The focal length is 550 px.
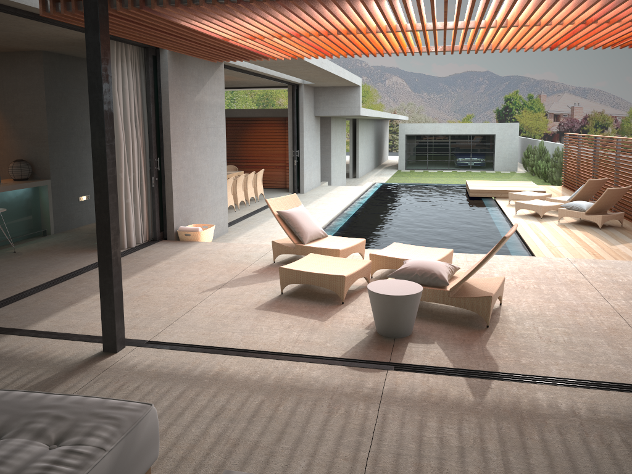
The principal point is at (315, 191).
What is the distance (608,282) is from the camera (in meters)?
6.10

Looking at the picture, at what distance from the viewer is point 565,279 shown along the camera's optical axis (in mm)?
6229

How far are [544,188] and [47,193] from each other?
47.3 feet

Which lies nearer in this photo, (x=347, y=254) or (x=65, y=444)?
(x=65, y=444)

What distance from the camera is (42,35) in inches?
283

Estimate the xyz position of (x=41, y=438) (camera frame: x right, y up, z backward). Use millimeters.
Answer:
(-1214, -1095, -2414)

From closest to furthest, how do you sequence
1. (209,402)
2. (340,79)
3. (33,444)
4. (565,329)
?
(33,444), (209,402), (565,329), (340,79)

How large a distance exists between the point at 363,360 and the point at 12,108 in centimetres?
760

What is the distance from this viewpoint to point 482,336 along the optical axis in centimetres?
460

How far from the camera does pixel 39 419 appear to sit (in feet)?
8.35

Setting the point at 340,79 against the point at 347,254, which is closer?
the point at 347,254

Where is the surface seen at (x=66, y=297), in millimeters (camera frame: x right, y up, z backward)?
(-2614, -1112, -5725)

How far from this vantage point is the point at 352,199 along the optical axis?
1513cm

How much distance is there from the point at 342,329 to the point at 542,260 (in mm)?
3580

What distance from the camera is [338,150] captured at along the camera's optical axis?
21.9 m

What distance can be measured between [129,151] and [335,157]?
45.4 feet

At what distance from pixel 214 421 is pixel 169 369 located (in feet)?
2.76

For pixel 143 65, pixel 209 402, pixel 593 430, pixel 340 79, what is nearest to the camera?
pixel 593 430

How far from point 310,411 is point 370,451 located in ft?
1.73

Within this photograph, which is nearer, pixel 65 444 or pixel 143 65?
pixel 65 444

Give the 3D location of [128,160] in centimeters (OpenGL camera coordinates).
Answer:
(-272, 45, -791)

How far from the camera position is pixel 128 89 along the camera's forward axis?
7.86 meters

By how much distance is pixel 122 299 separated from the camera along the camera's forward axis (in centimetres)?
432
